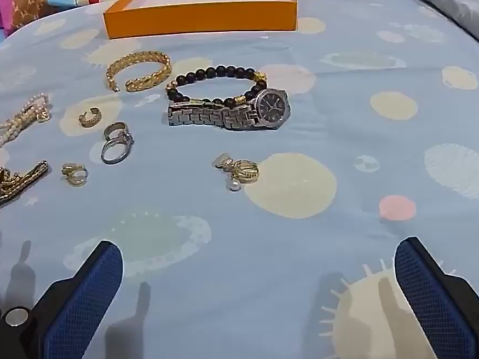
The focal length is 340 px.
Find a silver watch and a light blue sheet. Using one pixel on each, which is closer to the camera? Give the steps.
Silver watch: pixel (267, 110), depth ≈ 21.9 cm
Light blue sheet: pixel (258, 352), depth ≈ 11.7 cm
Compare the depths: 11.7 < 21.9
Closer to the camera: light blue sheet
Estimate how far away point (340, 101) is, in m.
0.234
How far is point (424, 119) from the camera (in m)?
0.217
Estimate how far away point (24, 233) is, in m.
0.157
